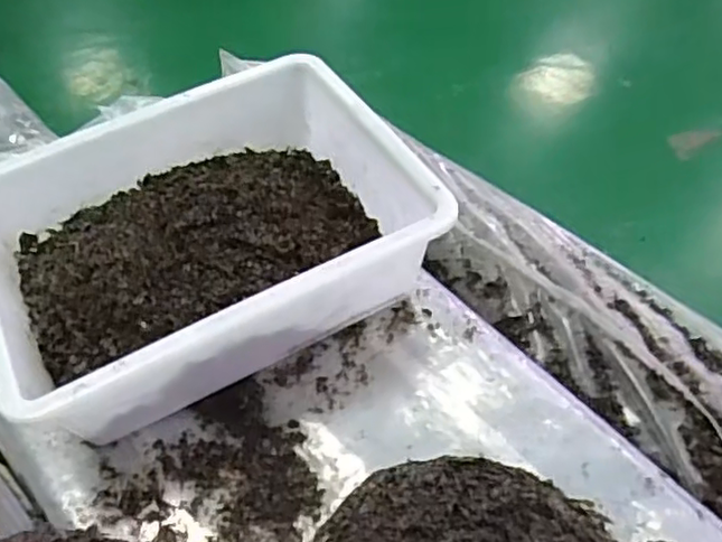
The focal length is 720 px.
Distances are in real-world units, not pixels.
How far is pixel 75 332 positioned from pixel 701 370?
52.3cm

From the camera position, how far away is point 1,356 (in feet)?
1.642

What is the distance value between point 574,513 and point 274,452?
22.5cm

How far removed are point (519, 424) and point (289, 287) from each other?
210 millimetres

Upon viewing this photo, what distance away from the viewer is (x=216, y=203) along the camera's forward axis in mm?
629

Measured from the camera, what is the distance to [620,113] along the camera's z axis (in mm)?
2206

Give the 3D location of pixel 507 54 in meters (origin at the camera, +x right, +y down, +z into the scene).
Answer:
(0.524, -0.775, 2.598)

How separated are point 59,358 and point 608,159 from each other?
2017 mm

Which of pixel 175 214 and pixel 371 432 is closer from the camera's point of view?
pixel 371 432

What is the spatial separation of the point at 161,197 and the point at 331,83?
0.630 ft

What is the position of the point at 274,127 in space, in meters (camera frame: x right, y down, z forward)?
(-0.089, -0.149, 0.741)

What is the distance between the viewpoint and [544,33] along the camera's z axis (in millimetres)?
2599

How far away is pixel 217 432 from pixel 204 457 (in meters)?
0.024

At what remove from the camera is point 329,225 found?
0.664 metres

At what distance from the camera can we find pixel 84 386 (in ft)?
1.565

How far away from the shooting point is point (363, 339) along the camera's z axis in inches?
24.38

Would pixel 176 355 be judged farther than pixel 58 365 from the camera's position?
No

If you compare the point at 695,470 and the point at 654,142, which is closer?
the point at 695,470

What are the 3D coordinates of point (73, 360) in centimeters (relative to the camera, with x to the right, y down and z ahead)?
(-22.8, 7.1, 56.3)

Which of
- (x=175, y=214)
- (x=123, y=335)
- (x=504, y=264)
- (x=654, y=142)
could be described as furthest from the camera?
(x=654, y=142)

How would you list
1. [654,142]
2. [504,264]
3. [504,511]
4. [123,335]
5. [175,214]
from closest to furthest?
1. [504,511]
2. [123,335]
3. [175,214]
4. [504,264]
5. [654,142]

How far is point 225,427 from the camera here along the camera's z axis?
22.83 inches

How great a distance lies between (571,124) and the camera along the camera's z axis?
229.6cm
